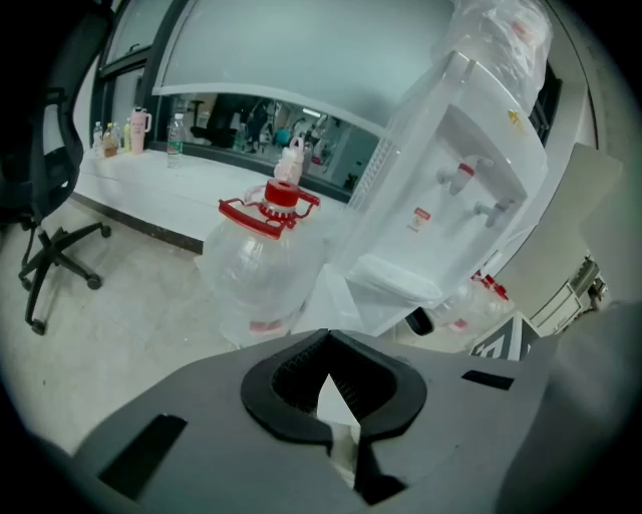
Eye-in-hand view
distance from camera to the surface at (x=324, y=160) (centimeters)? 86.0 cm
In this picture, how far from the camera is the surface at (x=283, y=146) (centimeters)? 72.7 cm
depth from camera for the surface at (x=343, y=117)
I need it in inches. 22.9 in
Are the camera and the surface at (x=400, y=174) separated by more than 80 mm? yes
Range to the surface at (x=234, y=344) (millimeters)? 432 mm
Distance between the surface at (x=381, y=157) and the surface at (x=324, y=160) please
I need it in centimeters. 71.7 cm
